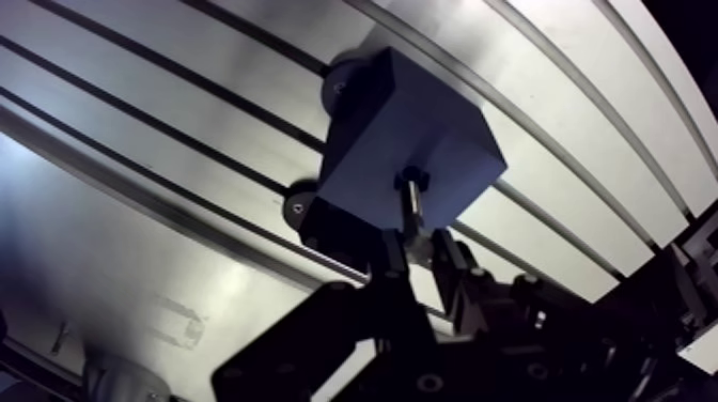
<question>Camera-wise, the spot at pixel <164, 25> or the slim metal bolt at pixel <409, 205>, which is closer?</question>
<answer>the slim metal bolt at pixel <409, 205></answer>
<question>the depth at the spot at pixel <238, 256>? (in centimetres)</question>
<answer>34.7 cm</answer>
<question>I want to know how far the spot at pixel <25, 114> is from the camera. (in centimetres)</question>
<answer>27.6 cm</answer>
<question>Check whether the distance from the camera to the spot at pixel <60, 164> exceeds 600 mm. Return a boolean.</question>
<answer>false</answer>
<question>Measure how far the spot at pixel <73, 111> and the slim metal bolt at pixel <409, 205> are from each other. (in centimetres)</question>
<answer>27.3 cm</answer>
